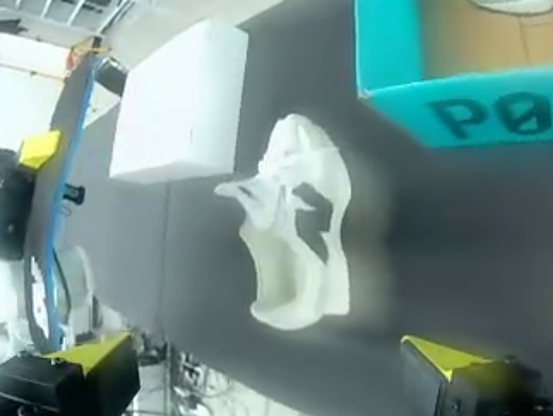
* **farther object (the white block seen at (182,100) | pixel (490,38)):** The white block seen at (182,100).
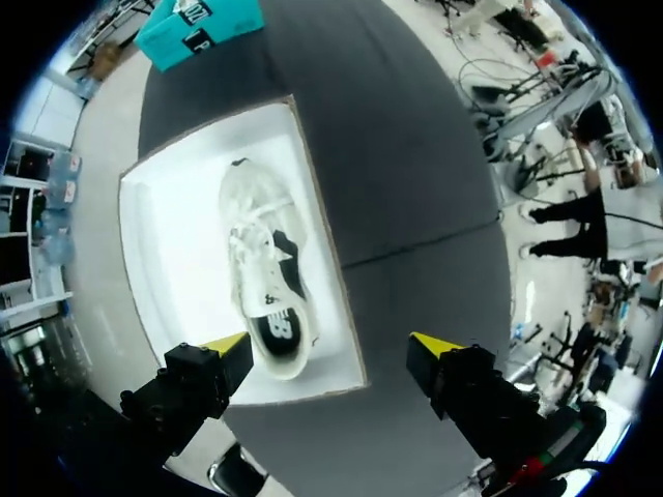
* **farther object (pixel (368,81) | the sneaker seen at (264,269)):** Pixel (368,81).
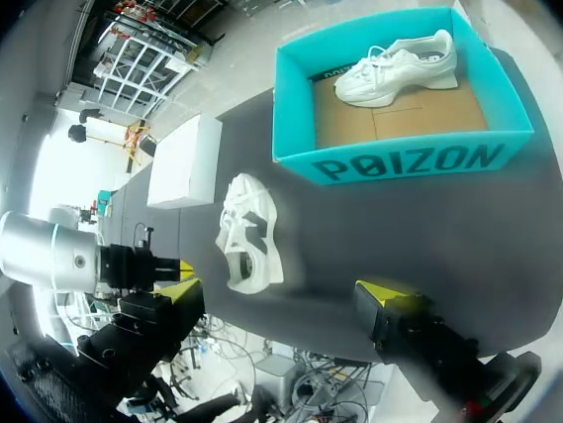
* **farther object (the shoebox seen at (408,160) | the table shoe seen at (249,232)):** The table shoe.
